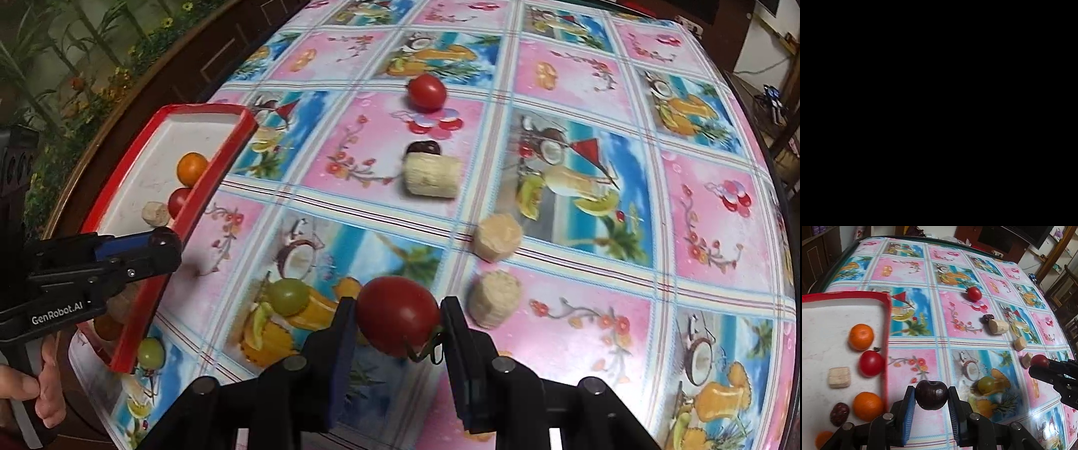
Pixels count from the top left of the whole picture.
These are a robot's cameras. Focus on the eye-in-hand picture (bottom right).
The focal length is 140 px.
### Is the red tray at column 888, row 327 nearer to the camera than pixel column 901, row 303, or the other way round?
The red tray at column 888, row 327 is closer.

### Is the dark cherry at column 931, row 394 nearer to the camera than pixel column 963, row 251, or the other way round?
The dark cherry at column 931, row 394 is closer.

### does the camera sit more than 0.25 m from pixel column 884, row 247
Yes

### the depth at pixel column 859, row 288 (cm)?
23.9 cm, roughly.

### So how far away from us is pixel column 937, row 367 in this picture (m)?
Close to 0.194 m.

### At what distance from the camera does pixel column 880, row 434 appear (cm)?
The camera is 5.4 cm from pixel column 880, row 434.

